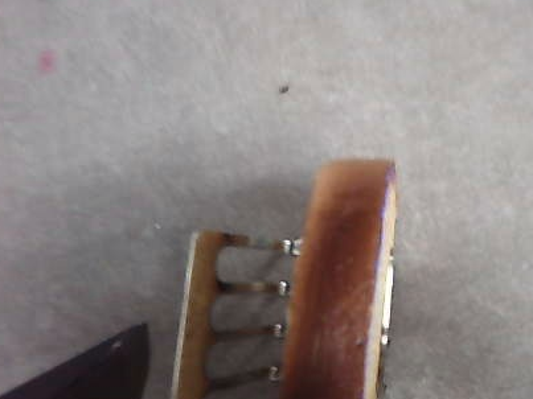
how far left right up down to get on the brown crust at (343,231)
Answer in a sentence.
The move is 0.2 centimeters to the left and 2.3 centimeters up.
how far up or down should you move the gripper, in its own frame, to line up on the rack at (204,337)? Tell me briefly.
Go 5.1 centimeters down.
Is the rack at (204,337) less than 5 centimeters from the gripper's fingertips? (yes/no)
no
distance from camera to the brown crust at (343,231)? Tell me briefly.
13.2 centimeters from the camera.
